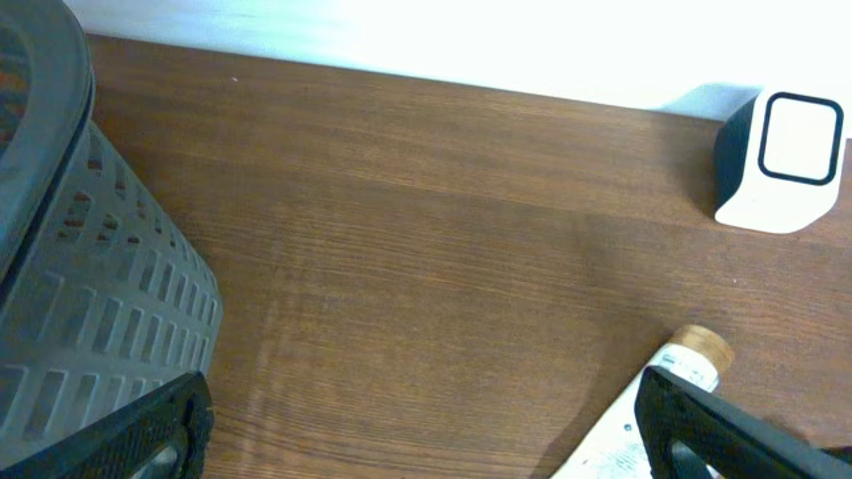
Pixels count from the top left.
Query: Can you tell how far the grey slatted basket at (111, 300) is from the camera?
[A] 0.051 meters
[B] 0.107 meters
[C] 0.221 meters
[D] 0.025 meters
Result: C
Query: left shift needed to align gripper with the grey slatted basket?
[A] Yes
[B] No
Result: A
